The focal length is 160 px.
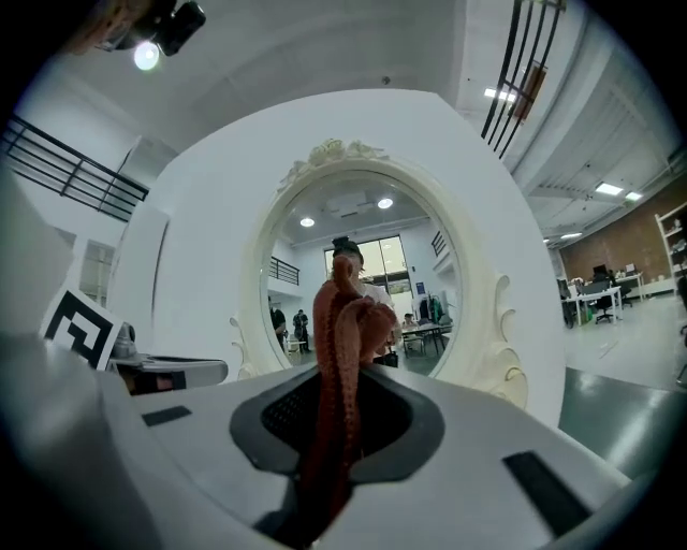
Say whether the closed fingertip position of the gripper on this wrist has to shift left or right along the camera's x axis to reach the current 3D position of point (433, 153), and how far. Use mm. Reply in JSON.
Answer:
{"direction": "right", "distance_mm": 246}

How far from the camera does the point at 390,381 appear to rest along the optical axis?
7.4 cm

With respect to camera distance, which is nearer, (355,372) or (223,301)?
(355,372)

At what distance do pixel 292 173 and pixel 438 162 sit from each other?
1.252 feet

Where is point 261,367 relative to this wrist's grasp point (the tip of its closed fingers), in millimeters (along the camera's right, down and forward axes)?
(-175, 146, 206)

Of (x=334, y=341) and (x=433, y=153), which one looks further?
(x=433, y=153)

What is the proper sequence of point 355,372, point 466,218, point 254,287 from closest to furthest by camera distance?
point 355,372 → point 466,218 → point 254,287

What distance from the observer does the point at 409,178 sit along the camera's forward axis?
0.313m

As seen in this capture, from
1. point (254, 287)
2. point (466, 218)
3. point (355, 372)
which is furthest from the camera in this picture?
point (254, 287)

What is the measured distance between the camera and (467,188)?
29.3 cm

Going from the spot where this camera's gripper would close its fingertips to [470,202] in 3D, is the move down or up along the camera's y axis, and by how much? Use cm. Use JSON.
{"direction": "up", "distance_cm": 22.0}

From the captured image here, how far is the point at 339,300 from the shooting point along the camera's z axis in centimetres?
9.8

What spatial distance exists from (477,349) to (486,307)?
0.075 m

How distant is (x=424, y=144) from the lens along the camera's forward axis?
350 mm

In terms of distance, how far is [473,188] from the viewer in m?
0.291

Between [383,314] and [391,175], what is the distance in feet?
1.232

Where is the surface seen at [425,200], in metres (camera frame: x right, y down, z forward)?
(0.179, -0.170, 0.311)

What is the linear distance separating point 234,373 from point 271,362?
0.134 meters

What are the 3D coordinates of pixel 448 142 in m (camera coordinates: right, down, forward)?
(0.305, -0.396, 0.340)

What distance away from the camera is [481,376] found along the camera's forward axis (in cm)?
20.6

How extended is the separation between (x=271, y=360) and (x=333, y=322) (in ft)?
1.032

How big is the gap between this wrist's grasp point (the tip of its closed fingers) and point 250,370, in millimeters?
338

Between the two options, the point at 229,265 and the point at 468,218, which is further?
the point at 229,265

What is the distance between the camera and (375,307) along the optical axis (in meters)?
0.100

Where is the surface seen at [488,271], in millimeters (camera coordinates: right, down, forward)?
(268, -14, 240)

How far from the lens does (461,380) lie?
0.218 meters

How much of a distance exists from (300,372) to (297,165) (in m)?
0.470
